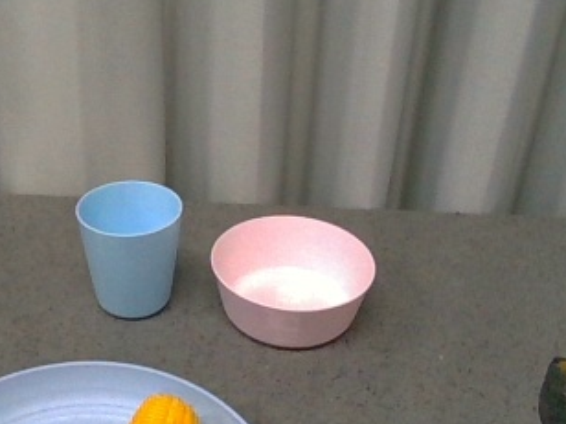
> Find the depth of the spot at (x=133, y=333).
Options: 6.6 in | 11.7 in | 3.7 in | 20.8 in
20.8 in
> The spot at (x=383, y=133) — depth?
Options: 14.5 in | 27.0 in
27.0 in
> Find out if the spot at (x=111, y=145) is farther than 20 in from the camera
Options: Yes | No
Yes
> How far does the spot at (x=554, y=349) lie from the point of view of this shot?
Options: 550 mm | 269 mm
550 mm
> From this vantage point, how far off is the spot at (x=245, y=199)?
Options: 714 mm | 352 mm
714 mm
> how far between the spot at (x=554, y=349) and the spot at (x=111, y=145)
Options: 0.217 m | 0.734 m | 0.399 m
0.399 m
